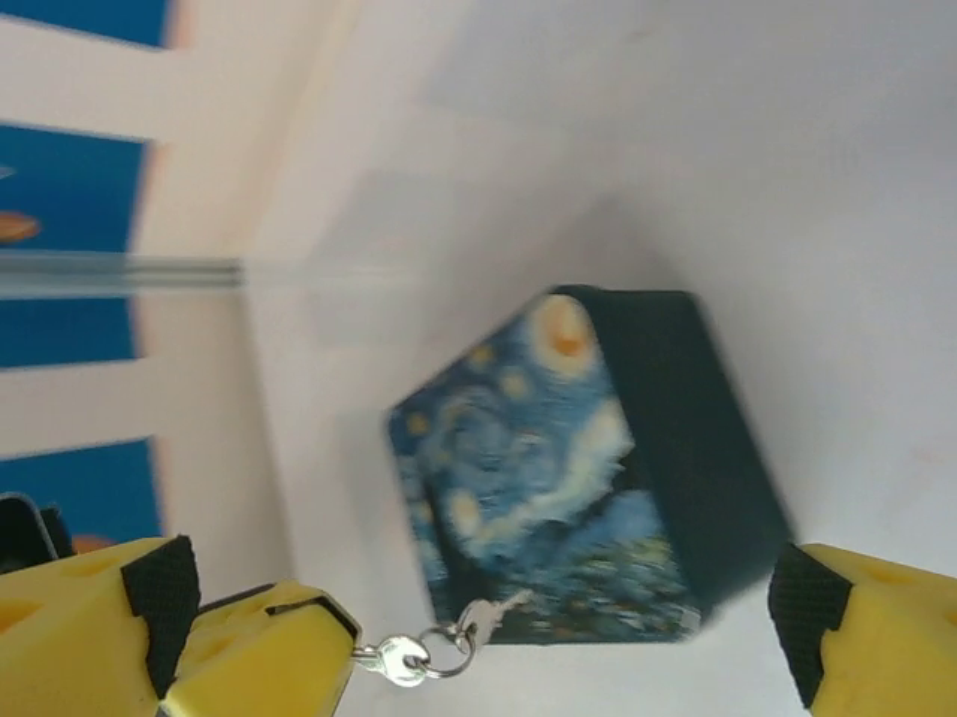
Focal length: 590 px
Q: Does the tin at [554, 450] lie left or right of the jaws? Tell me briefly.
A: It's right for the tin at [554, 450].
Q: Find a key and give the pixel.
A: [392, 657]
